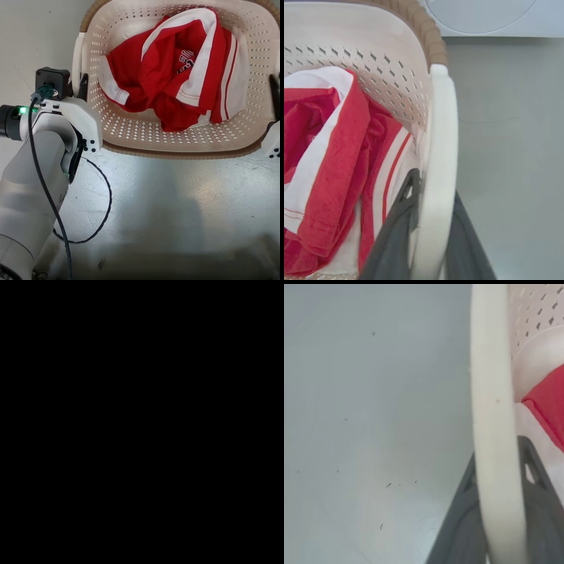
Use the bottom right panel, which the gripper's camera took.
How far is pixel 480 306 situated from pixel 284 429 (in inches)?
8.67

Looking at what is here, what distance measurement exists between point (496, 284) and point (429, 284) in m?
0.18

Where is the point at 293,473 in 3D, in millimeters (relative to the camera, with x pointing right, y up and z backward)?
(-93, -35, -253)

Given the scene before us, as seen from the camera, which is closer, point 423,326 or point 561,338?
point 561,338

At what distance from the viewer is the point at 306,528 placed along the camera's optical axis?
0.25 metres

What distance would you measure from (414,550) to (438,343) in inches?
6.08

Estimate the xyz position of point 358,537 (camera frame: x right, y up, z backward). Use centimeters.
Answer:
(-4.6, -8.2, -24.4)

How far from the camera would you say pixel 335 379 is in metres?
0.25

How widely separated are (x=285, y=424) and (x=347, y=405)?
47 mm

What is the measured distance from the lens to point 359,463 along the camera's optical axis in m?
0.24

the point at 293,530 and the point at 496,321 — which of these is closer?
the point at 496,321

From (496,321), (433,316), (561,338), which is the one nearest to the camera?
(496,321)

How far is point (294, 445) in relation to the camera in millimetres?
253

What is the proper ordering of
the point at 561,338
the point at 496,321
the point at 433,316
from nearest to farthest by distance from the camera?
the point at 496,321 → the point at 561,338 → the point at 433,316

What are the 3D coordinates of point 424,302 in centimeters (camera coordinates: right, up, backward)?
(-0.1, 9.4, -23.6)

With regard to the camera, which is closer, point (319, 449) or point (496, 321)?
point (496, 321)

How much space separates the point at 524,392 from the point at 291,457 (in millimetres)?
177

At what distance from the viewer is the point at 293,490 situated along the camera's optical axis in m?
0.25

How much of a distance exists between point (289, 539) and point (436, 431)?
130 mm

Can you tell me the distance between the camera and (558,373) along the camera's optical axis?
7.14 inches

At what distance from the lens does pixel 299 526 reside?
25.2 cm

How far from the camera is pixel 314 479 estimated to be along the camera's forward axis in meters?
0.25

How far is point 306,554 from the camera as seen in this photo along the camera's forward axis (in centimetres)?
25.1
